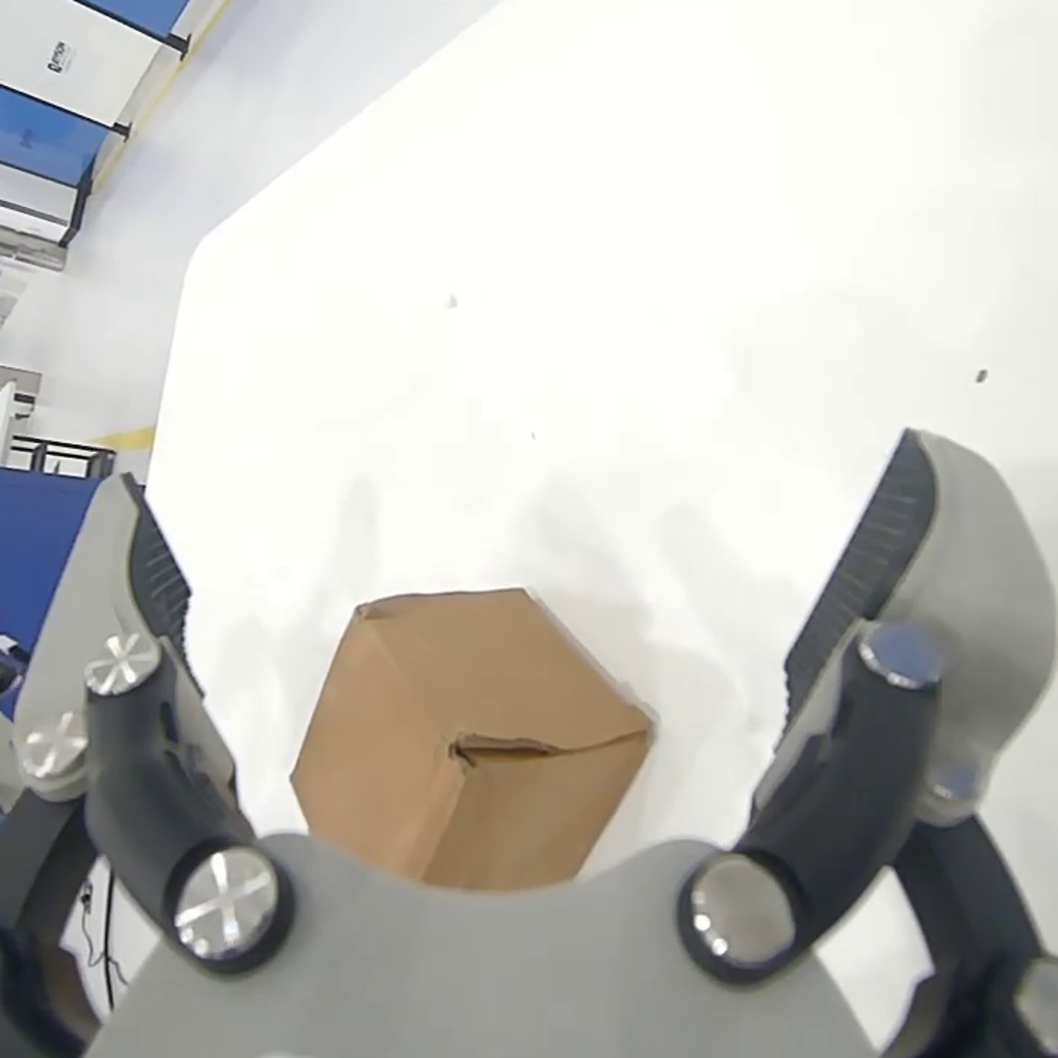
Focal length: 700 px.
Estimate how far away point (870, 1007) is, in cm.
17.6
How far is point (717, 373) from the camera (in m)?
0.251
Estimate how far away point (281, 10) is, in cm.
306.0
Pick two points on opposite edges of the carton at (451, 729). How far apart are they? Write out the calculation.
Physical size: about 11.2 cm
Edges: (329, 668), (615, 811)
Size in pixels = sqrt((615 - 329)^2 + (811 - 668)^2) = 320 px
